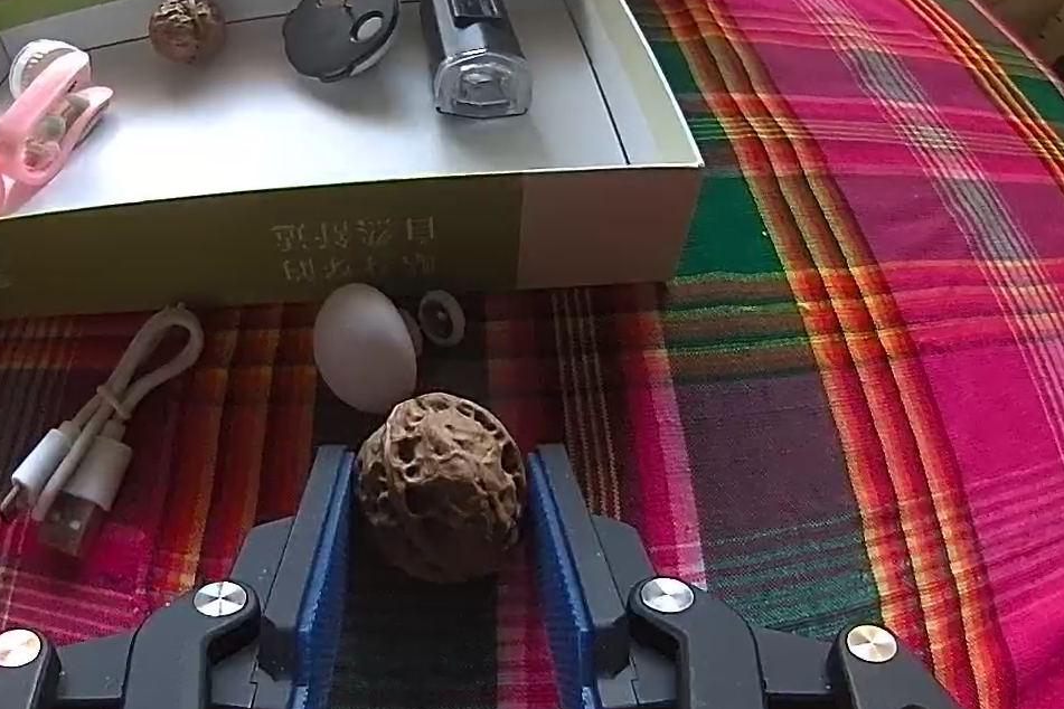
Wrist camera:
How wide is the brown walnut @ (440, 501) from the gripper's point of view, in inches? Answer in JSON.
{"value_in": 1.1}
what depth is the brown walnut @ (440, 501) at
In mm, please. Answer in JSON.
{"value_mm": 101}
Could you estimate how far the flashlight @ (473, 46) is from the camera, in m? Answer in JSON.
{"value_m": 0.185}
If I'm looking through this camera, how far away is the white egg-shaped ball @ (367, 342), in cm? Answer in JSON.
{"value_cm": 12.5}
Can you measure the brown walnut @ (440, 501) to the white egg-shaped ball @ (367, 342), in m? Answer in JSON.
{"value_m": 0.036}
